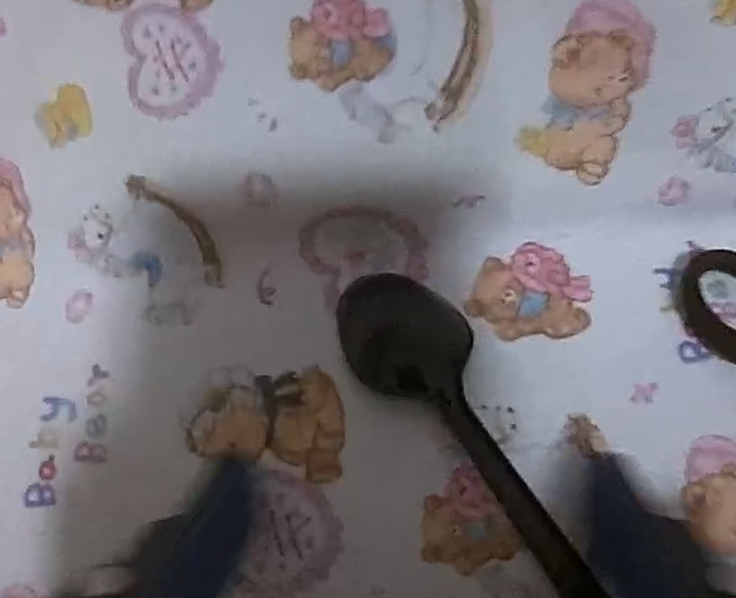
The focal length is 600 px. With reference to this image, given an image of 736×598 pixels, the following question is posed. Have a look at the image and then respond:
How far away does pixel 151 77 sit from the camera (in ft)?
0.392

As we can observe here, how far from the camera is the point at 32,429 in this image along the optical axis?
0.400 ft

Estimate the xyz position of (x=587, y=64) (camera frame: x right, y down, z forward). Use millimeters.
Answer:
(45, -50, 113)

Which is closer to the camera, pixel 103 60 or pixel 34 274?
pixel 103 60

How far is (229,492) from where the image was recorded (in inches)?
3.82

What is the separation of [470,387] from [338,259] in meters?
0.044

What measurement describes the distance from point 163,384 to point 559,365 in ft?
0.282

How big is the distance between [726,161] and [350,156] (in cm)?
9.4

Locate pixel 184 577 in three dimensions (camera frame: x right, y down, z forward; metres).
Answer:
(-0.028, 0.041, 0.079)

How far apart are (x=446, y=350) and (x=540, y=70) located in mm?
61

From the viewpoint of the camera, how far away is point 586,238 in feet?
0.447

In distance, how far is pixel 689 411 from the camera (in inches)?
4.40

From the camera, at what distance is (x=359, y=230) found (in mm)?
143

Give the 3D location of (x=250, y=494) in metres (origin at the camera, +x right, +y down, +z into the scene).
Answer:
(-0.022, 0.036, 0.104)

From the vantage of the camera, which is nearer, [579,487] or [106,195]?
[579,487]

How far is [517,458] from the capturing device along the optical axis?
0.110m

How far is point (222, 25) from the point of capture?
0.111 metres

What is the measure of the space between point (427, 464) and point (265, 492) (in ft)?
0.104

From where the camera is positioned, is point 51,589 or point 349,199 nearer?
point 51,589

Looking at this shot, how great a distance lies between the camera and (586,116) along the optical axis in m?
0.123
